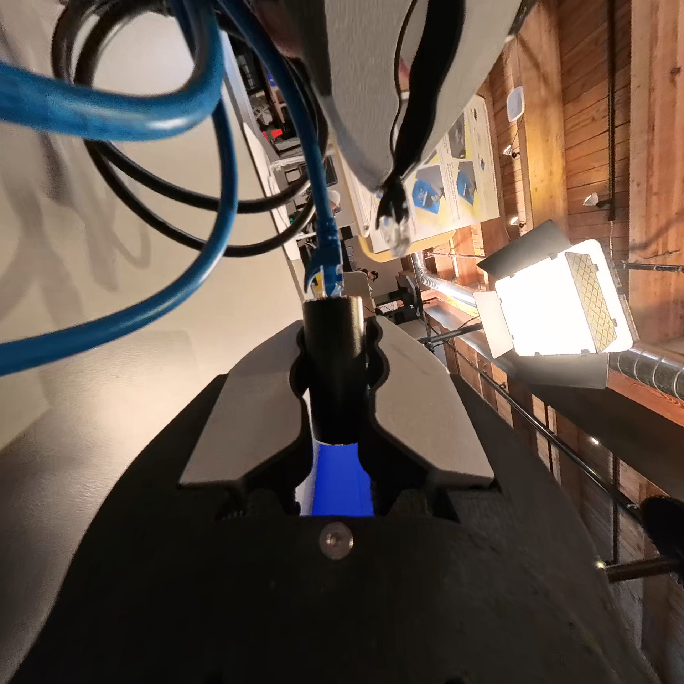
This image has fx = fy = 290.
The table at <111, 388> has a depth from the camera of 11 cm.
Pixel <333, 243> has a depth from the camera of 10 cm.
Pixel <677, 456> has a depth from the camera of 186 cm.
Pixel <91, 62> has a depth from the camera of 11 cm.
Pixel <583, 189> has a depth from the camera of 289 cm.
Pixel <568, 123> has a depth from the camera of 284 cm.
